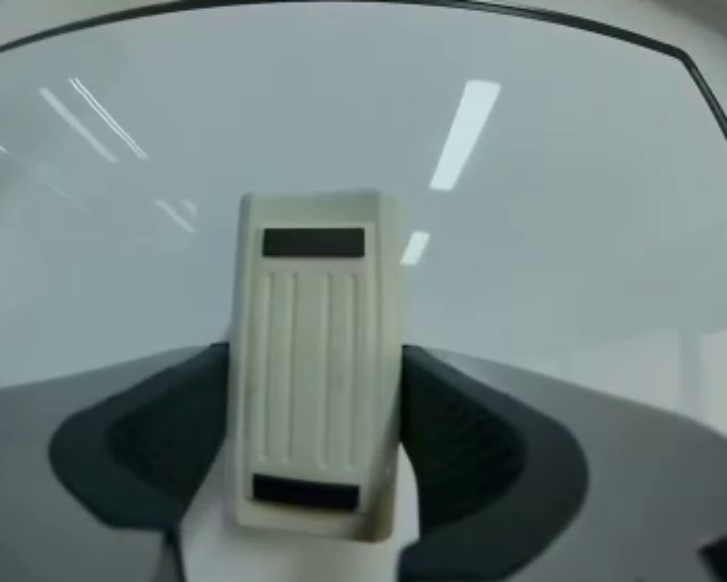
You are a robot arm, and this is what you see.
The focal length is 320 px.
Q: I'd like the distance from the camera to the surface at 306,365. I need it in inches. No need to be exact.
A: 4
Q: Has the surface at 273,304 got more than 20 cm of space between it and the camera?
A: nope
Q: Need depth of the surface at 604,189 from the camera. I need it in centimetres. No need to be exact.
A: 18
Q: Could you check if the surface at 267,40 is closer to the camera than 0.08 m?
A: nope
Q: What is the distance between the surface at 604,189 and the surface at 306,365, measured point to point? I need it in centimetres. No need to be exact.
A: 21
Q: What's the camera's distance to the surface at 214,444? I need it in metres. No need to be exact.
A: 0.09
